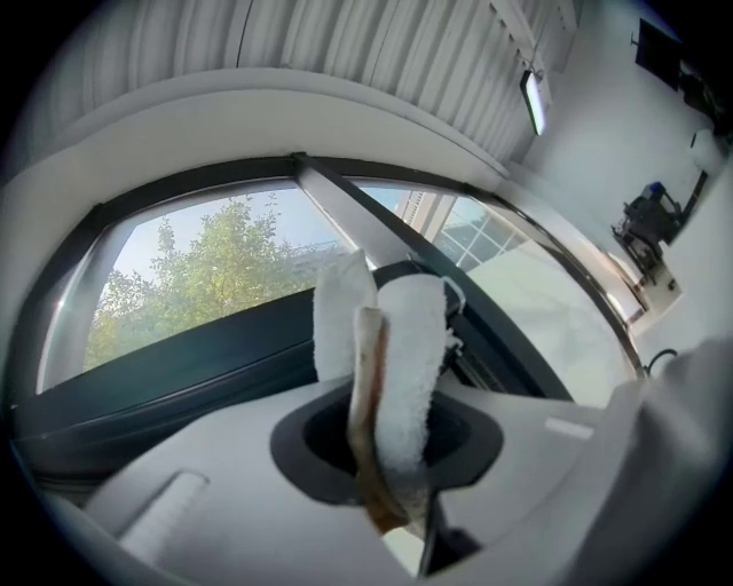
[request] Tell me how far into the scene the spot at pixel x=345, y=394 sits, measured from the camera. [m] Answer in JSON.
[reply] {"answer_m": 0.075}
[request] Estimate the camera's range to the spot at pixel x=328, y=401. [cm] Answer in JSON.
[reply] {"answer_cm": 6.9}
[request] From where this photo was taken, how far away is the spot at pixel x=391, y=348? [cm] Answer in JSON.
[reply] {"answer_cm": 7.8}
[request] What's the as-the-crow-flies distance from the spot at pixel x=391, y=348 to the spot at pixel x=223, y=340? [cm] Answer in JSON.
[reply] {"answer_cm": 12.0}
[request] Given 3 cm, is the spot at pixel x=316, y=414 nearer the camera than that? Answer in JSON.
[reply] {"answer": false}
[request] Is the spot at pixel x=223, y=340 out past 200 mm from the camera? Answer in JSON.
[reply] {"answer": false}
